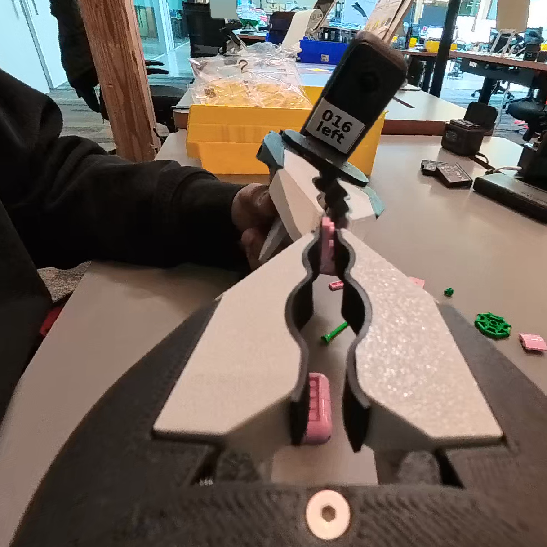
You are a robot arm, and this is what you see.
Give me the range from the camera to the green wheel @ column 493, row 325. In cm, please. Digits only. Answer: 27.8
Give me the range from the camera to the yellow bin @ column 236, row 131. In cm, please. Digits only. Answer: 52.7
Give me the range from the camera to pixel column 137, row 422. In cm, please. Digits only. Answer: 7.1
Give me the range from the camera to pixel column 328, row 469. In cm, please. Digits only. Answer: 20.2
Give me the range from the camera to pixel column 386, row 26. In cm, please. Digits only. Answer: 109.5
